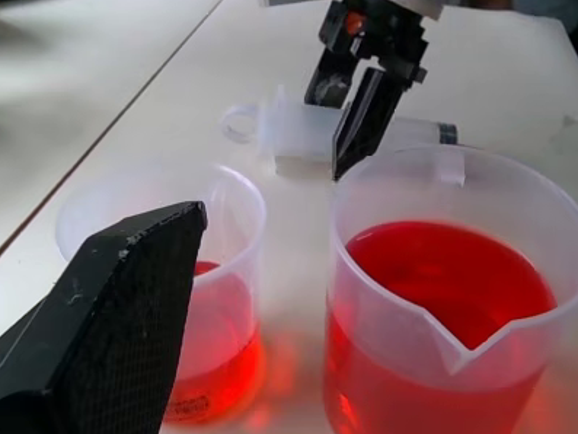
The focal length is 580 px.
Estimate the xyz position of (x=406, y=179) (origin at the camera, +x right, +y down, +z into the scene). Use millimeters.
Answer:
(48, -15, 230)

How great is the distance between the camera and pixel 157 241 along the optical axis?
3.31 inches

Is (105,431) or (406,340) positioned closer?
(105,431)

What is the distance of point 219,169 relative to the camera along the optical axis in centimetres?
24.3

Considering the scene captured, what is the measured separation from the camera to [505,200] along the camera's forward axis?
227mm

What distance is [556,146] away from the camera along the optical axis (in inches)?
16.02

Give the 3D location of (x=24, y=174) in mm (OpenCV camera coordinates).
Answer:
(-166, -28, 378)

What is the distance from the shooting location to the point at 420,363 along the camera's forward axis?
17.9cm

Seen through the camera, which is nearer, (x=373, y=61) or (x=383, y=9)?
(x=383, y=9)

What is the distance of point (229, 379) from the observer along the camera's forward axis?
0.238m

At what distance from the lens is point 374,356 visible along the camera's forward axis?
0.616 feet

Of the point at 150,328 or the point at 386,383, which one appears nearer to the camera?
the point at 150,328

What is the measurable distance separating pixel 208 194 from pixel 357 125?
117 millimetres

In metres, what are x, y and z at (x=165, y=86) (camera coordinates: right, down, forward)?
(-0.098, -0.105, 0.468)

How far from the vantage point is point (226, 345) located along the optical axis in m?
0.223

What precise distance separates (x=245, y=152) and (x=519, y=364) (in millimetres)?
257

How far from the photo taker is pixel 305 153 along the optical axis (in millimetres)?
366

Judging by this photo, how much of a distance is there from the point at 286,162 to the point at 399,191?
0.534 feet

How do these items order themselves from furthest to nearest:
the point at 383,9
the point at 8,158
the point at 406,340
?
the point at 8,158, the point at 383,9, the point at 406,340

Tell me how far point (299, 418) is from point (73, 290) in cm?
19.4

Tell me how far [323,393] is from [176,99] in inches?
11.08

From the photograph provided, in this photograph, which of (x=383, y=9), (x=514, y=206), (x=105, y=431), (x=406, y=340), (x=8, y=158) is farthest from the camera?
(x=8, y=158)

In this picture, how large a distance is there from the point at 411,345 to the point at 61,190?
0.266 meters
